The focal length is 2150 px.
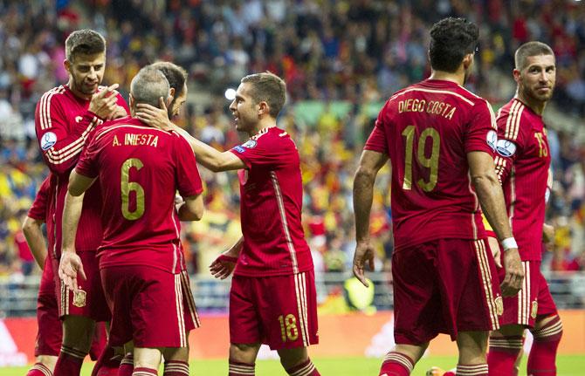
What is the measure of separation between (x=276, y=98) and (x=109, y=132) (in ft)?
5.99

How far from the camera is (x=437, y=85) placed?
13.1 metres

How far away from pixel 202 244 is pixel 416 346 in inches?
785

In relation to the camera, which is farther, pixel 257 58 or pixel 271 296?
pixel 257 58

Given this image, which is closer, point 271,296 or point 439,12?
point 271,296

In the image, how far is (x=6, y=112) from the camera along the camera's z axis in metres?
37.3

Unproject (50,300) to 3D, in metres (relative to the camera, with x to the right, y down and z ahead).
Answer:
(-1.68, 0.78, 14.94)

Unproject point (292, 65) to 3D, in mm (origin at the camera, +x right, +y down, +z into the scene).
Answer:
(-9, -2581, 45437)

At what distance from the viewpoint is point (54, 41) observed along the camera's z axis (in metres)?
41.8

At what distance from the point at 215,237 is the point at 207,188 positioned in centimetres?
329

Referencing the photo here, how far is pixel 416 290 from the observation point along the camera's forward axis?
509 inches

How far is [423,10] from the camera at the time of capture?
164ft

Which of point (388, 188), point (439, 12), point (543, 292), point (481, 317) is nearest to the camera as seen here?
point (481, 317)

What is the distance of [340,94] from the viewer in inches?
1791

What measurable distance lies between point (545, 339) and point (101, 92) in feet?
13.5

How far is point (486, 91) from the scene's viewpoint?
46281 mm

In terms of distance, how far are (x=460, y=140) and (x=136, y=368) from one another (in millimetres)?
2345

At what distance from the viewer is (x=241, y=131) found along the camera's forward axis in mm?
14656

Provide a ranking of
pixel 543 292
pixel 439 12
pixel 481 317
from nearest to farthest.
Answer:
pixel 481 317 → pixel 543 292 → pixel 439 12

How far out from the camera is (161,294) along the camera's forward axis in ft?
42.0

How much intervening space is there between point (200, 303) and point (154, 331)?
720 inches

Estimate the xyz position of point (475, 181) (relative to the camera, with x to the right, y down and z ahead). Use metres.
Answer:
(1.08, -0.04, 12.66)

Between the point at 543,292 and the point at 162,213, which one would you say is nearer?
the point at 162,213
